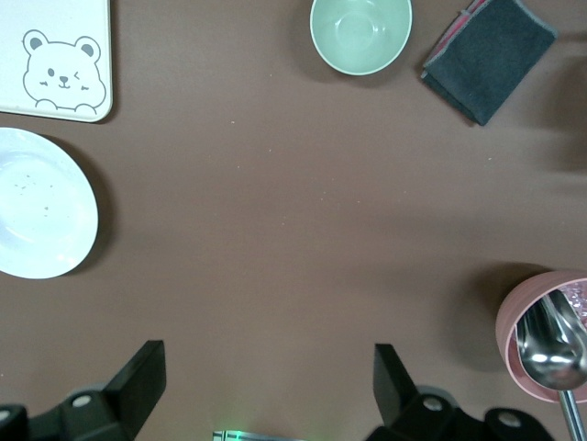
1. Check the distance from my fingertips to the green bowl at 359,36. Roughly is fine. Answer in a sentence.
Distance from the claw tips to the green bowl at 359,36 is estimated at 43 cm.
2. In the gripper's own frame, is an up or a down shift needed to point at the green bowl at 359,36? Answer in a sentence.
In the gripper's frame, pointing straight at the green bowl at 359,36 requires the gripper to move up.
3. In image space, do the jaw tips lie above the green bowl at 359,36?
No.
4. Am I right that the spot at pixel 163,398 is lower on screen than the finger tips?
Yes.
